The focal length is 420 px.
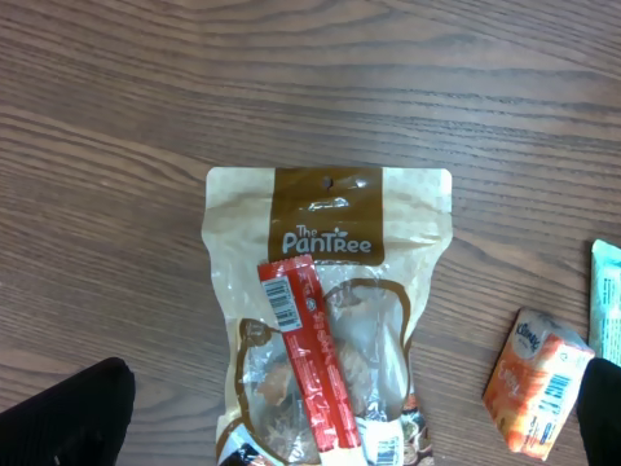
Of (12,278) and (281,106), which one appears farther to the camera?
(12,278)

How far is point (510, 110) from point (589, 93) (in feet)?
0.168

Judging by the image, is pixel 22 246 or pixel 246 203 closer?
pixel 246 203

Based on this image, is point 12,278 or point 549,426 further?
point 12,278

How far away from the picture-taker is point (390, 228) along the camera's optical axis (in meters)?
0.256

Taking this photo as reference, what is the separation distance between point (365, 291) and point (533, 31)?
0.192 meters

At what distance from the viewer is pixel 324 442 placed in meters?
0.262

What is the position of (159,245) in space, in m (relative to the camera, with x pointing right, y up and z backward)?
(-0.099, -0.008, -0.289)

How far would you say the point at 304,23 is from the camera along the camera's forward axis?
0.259 metres

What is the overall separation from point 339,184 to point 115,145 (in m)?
0.146

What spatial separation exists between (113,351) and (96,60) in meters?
0.193

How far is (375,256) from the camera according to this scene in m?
0.251

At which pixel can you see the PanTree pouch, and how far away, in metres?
(375, 328), 0.262 metres

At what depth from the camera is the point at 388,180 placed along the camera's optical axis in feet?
0.869

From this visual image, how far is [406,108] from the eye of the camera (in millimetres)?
261

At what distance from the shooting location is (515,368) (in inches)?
9.97

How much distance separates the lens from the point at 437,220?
25.8 cm

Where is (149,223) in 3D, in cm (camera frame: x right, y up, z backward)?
(-10.5, 0.6, -28.8)
